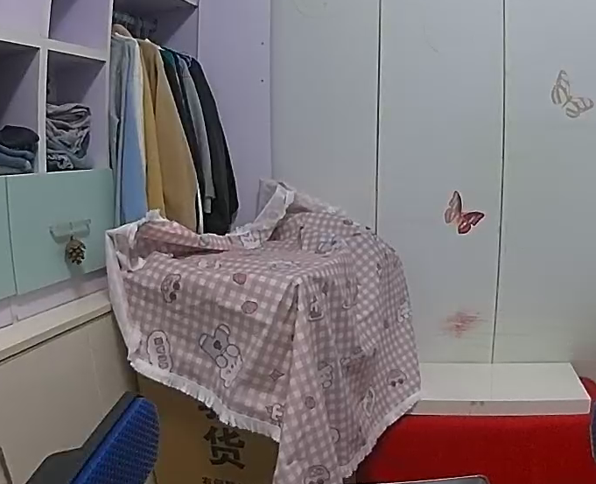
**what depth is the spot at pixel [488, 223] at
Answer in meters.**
Approximately 1.65 metres

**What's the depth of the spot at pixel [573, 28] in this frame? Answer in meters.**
Approximately 1.48 metres

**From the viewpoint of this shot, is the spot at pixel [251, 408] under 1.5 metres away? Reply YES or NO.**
YES

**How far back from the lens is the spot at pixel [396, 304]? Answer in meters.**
Approximately 1.57 metres

